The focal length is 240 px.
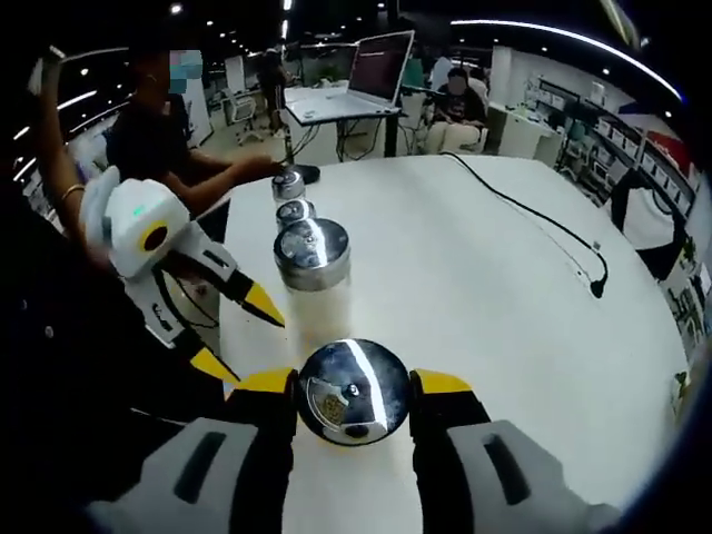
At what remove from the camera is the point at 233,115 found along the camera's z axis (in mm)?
2632

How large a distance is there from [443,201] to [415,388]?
40.2 cm

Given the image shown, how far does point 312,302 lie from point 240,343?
131mm

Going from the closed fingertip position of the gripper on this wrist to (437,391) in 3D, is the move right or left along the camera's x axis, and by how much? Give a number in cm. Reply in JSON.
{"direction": "right", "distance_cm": 2.2}

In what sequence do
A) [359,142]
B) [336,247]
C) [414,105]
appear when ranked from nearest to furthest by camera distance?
[336,247]
[414,105]
[359,142]

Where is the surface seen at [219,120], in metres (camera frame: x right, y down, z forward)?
(-3.055, -3.318, 3.938)

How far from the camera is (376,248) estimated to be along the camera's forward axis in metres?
0.33

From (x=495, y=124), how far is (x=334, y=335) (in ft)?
12.75

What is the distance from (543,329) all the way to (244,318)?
15.23 inches

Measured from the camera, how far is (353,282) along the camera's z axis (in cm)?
28.9

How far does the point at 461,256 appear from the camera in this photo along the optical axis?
31.9 centimetres

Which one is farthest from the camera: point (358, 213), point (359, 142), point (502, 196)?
point (359, 142)

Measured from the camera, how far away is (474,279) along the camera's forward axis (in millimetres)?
289

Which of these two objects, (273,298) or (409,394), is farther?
(273,298)

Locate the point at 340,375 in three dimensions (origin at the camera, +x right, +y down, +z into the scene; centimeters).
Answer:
(-0.6, 5.3, 10.3)

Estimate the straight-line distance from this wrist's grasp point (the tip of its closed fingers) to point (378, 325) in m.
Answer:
0.12

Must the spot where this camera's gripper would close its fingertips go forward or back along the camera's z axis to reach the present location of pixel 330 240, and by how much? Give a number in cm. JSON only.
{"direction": "forward", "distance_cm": 3.1}

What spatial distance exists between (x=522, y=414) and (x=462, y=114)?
2.35 metres

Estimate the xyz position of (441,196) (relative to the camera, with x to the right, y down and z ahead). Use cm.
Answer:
(17.6, -13.9, 43.1)

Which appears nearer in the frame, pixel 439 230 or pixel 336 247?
pixel 336 247

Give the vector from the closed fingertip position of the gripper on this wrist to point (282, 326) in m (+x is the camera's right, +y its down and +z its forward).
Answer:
(-0.078, 0.001, 0.078)

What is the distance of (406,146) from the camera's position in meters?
1.85

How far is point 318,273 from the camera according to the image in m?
0.14

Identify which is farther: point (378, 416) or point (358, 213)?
point (358, 213)

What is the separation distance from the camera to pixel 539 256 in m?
0.32

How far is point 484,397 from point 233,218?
469mm

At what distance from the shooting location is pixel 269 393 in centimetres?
7.8
